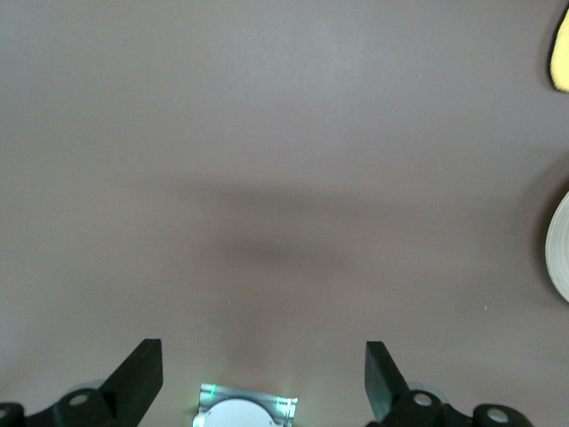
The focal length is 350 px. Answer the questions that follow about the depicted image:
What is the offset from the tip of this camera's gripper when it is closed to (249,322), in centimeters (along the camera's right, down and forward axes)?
(-6.0, 13.2, 47.3)

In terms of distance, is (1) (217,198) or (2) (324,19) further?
(1) (217,198)

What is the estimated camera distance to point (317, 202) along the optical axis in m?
0.564

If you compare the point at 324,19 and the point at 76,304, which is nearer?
the point at 324,19

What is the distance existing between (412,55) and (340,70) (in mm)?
105

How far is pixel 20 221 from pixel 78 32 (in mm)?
338

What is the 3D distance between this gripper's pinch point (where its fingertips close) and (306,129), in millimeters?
419

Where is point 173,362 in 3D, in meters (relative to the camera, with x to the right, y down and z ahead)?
(-0.223, 0.285, 0.673)

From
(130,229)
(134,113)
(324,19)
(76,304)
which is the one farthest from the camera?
(76,304)

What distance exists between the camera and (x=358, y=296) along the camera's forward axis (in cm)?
61.2

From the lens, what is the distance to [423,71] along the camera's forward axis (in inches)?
19.75

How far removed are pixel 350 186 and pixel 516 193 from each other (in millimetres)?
266

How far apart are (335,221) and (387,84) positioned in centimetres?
22.4

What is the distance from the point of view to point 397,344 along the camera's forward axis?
63.7 centimetres

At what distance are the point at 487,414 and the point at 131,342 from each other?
69.8 cm

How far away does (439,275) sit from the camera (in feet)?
1.948

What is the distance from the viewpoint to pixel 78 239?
606 millimetres

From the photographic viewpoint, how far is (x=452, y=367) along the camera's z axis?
0.646 meters

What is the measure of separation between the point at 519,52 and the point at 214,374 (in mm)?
749

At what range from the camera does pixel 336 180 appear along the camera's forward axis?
1.814 feet

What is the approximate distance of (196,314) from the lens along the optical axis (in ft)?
2.095

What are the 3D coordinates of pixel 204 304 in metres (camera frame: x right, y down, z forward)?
(-0.151, 0.160, 0.631)

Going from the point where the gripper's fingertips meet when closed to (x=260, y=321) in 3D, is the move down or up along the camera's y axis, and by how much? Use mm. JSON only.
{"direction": "down", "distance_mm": 130}

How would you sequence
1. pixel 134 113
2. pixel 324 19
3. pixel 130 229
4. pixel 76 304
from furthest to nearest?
pixel 76 304
pixel 130 229
pixel 134 113
pixel 324 19

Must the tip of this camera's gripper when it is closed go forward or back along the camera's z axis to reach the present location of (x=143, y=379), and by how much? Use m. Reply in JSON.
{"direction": "back", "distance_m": 0.033}

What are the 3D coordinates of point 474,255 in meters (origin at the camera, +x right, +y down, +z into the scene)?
(0.317, 0.065, 0.581)

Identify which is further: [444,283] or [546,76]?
[444,283]
